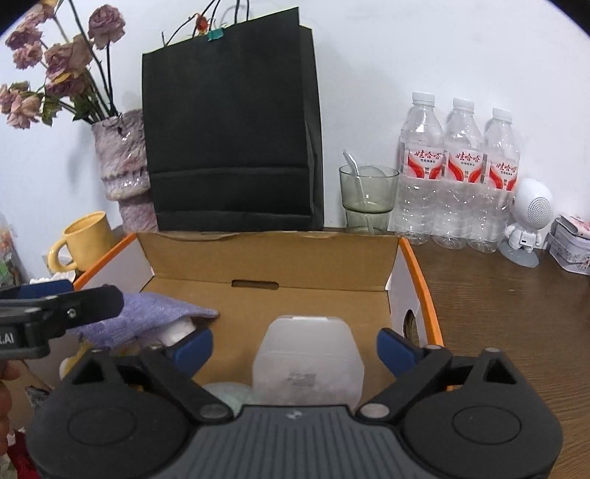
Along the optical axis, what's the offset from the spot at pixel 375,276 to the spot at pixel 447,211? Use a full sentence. The extra depth of the spot at pixel 447,211 over the spot at pixel 375,276 is 6.6 centimeters.
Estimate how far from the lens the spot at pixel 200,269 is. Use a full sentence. From the lens, the spot at pixel 200,269 is about 33.1 centimeters away.
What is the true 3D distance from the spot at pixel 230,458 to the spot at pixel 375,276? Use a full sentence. From the spot at pixel 230,458 to the spot at pixel 375,276 it is 27.3 centimeters.
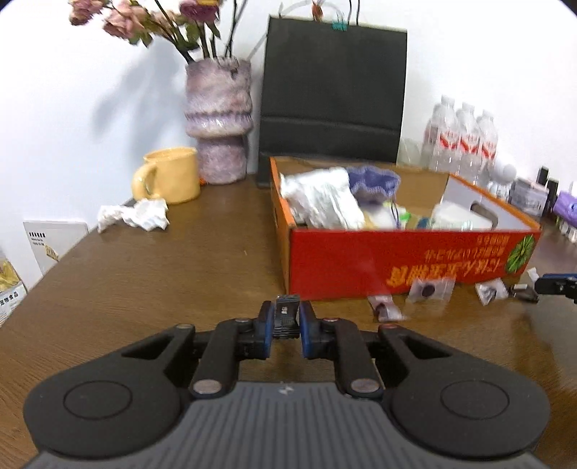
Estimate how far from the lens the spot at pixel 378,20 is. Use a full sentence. From the lens, the spot at pixel 378,20 is about 41.2 centimeters away.
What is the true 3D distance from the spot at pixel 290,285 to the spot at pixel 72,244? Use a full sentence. From the spot at pixel 290,285 to the spot at pixel 72,244 it is 89.4 centimeters.
